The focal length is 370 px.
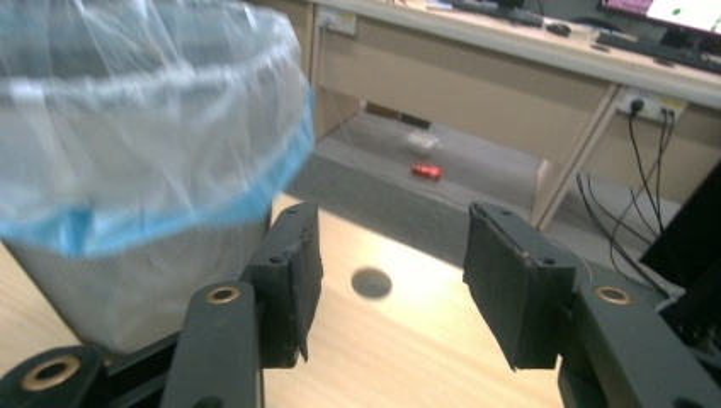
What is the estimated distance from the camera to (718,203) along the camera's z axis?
1.091m

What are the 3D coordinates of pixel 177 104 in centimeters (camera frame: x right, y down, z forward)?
(-8.4, -4.7, 17.1)

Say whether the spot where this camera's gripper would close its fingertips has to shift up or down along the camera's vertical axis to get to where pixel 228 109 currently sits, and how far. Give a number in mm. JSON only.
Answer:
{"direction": "up", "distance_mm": 56}

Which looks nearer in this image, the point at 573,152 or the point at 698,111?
the point at 698,111

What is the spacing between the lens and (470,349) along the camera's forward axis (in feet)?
1.301

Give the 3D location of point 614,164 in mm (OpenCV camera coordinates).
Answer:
(965, -156, 1382)

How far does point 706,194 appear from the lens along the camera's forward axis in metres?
1.101

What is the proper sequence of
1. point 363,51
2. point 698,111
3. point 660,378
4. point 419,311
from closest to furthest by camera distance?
point 660,378 < point 419,311 < point 698,111 < point 363,51

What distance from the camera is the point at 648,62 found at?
1.258 meters

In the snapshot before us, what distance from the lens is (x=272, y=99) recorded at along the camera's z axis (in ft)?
0.708

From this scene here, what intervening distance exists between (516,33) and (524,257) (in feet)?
4.813

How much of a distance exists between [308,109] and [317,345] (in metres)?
0.237

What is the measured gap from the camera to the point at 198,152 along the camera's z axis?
18.9 cm

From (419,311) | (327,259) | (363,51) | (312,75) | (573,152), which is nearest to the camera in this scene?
(419,311)

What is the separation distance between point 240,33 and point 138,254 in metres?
0.200

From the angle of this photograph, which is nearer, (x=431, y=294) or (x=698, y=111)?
(x=431, y=294)

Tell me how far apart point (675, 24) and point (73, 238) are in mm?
1931

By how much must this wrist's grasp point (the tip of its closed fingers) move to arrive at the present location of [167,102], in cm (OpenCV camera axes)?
(-9.7, -5.5, 5.6)

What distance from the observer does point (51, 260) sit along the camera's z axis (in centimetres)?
24.6

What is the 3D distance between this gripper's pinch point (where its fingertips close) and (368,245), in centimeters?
39.0

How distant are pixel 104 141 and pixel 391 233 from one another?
1.367 metres

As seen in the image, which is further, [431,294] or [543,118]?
[543,118]

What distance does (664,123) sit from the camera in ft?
4.073

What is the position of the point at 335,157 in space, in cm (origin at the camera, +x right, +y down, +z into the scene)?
(-11.8, -24.6, 188.9)

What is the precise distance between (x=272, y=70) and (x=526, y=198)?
6.103ft

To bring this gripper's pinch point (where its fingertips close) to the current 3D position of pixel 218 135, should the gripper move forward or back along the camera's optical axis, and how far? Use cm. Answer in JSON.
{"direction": "forward", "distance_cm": 7.5}

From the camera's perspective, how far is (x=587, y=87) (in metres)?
1.291
